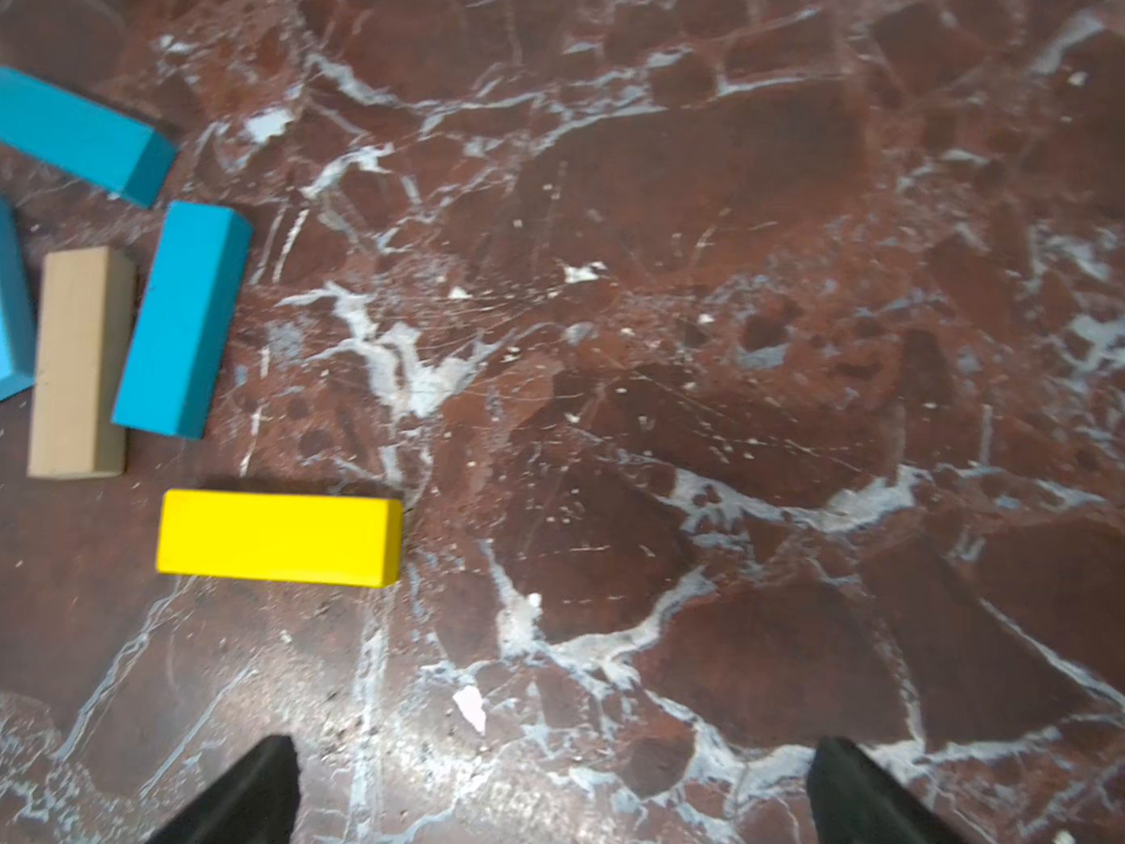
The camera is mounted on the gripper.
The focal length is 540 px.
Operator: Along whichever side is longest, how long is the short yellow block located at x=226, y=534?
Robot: roughly 3.8 inches
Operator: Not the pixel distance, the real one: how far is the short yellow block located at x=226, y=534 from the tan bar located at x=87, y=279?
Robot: roughly 4.9 inches
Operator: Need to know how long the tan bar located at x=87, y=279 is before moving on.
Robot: roughly 3.6 inches
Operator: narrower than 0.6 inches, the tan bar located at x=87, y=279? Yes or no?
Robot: no
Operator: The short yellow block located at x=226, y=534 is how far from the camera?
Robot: roughly 8.2 inches
